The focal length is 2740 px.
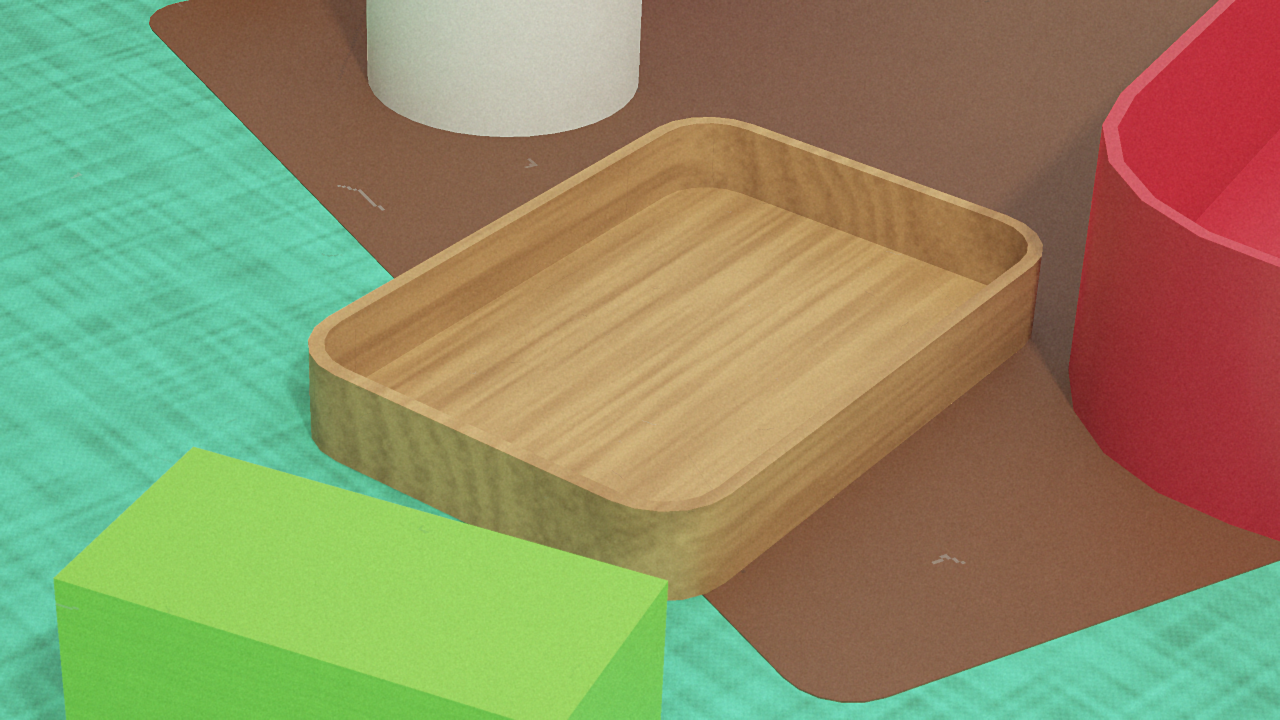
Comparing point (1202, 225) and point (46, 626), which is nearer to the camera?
point (46, 626)

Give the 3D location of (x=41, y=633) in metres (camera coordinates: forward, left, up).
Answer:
(0.430, 0.094, -0.043)

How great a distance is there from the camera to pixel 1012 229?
519 mm

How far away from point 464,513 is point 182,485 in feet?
0.257

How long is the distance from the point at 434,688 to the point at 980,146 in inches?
10.58

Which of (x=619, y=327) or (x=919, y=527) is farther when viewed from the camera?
(x=619, y=327)

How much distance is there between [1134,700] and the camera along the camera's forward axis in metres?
0.426

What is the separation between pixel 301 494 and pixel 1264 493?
0.169m

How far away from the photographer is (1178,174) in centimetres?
53.3

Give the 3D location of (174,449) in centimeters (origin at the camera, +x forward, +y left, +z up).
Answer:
(47.6, 8.1, -1.6)

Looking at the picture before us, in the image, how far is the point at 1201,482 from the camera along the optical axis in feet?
1.535

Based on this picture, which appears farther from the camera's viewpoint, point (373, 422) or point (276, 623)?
point (373, 422)

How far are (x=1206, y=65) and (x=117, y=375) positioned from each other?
0.214 meters

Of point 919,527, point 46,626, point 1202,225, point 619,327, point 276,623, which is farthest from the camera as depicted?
point 1202,225

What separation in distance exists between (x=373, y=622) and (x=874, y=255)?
199 mm

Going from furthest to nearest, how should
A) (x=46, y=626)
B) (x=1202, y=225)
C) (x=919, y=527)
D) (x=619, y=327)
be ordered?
(x=1202, y=225) > (x=619, y=327) > (x=919, y=527) > (x=46, y=626)

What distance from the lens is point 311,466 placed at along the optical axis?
47.3 centimetres

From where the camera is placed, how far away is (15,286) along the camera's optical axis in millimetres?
521

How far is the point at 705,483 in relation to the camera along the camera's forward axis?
1.532ft

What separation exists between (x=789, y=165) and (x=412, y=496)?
0.404 ft

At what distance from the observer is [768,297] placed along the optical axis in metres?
0.522

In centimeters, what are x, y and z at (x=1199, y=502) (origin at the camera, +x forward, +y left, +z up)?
(47.0, -9.6, -2.4)

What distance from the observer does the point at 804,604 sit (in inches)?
17.46
